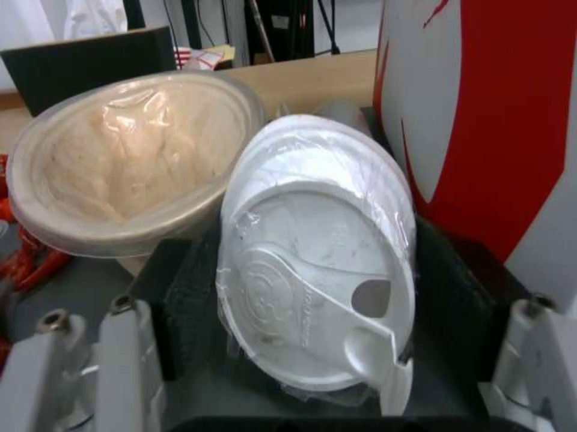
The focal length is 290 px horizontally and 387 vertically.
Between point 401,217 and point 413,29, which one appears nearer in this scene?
point 401,217

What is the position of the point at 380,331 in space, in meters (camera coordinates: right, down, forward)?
(0.034, 0.031, 0.107)

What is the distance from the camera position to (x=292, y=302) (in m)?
0.112

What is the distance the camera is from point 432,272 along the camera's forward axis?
0.113 metres

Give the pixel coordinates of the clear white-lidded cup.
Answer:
[318, 263]

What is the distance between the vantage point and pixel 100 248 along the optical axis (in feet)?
0.392

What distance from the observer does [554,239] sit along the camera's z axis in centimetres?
7.5

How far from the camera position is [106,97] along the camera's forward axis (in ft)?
0.835

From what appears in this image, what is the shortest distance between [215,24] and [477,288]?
1.695m

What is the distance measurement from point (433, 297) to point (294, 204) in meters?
0.061

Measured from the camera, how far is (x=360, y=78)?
17.74 inches

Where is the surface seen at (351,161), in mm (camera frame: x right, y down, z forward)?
(24, -16, 111)

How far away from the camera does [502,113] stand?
0.090 metres

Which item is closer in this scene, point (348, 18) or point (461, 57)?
point (461, 57)

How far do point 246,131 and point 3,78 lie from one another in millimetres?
610

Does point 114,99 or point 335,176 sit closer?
point 335,176

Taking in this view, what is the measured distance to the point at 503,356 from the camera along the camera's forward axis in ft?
0.283

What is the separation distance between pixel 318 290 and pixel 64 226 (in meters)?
0.112
